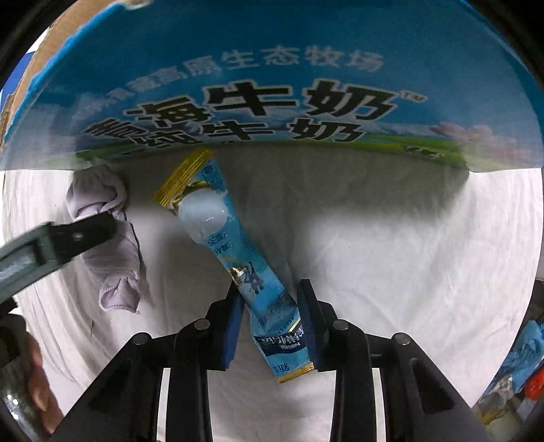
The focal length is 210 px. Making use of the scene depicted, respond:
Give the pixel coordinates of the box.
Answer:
(272,85)

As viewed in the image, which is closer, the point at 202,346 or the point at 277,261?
the point at 202,346

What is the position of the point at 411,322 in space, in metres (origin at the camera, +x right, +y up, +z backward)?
(0.103, -0.069, -0.117)

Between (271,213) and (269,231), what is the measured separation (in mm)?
11

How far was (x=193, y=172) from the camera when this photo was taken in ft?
0.302

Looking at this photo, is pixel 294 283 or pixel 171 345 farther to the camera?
pixel 294 283

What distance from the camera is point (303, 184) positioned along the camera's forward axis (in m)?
0.123

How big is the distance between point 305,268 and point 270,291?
0.034 m

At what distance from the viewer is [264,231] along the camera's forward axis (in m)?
0.125

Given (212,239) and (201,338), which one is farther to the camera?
(212,239)

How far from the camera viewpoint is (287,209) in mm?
124

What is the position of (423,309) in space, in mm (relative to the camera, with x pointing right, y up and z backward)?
(112, -60, -116)

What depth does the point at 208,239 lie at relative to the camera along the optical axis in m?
0.092

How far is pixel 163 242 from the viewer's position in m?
0.135

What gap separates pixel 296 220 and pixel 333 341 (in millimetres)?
73

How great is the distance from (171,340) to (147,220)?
10.0 cm

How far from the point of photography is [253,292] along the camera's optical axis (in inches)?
3.78

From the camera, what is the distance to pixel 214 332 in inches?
2.78
